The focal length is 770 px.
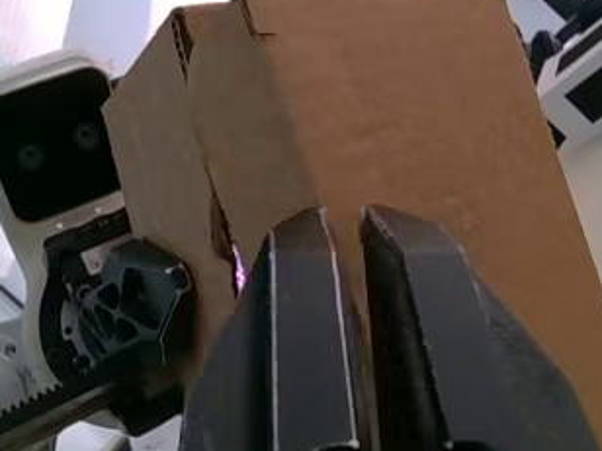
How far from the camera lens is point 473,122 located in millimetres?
130

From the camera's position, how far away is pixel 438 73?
0.419ft

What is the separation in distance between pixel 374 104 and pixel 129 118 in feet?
0.235

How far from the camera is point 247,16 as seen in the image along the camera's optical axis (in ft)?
0.369

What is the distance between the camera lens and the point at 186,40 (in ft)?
0.421

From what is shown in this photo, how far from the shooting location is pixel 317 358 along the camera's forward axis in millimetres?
68

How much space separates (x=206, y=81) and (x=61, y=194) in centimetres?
12.4

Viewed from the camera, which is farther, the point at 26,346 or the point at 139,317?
the point at 26,346

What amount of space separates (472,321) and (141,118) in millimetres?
105

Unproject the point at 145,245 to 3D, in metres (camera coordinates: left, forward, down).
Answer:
(0.039, 0.190, 0.005)

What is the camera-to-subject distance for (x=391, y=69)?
12.2 cm

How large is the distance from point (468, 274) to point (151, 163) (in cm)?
9.9

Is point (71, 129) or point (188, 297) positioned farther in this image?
point (71, 129)

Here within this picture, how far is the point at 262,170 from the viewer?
0.387 feet

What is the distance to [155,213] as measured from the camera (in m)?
0.176

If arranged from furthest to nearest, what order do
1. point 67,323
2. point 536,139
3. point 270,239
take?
point 67,323
point 536,139
point 270,239

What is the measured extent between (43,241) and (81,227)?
0.043 feet

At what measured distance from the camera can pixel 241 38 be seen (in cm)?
11.5

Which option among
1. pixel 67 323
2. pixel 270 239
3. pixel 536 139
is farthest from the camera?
pixel 67 323

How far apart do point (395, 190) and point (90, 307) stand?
115 mm

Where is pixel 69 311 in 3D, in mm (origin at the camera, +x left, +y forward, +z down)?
(69, 228, 25)

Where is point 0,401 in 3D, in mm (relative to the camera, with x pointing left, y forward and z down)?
(112, 286, 65)

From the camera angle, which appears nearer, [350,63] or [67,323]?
[350,63]
